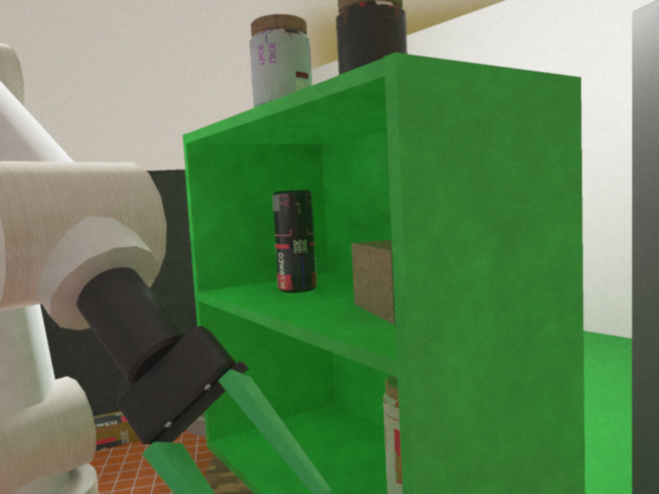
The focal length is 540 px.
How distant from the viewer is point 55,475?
615 millimetres

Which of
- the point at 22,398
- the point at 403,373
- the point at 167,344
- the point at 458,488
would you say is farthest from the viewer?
the point at 22,398

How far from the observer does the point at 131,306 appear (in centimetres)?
37.0

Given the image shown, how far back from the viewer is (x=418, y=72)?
37.9cm

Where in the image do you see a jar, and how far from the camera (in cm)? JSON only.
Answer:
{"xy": [278, 57], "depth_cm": 55.4}

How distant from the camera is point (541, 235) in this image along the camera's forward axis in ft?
1.53

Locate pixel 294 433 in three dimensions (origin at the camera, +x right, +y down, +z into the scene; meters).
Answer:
(-0.051, 0.273, 0.787)

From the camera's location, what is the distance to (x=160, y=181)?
1.06 m

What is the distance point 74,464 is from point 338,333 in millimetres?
382

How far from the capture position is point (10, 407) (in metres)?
0.59

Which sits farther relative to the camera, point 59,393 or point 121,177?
point 59,393

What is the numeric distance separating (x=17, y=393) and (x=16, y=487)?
0.10m

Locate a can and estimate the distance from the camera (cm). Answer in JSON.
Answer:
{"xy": [295, 240], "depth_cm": 69.5}

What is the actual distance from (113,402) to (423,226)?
908 mm

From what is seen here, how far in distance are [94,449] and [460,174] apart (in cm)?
53.0

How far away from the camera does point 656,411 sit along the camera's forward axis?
1603 mm

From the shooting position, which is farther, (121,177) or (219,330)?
(219,330)

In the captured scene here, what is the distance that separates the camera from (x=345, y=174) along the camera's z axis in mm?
806

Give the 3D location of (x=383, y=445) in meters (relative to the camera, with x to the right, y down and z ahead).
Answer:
(0.074, 0.272, 0.734)
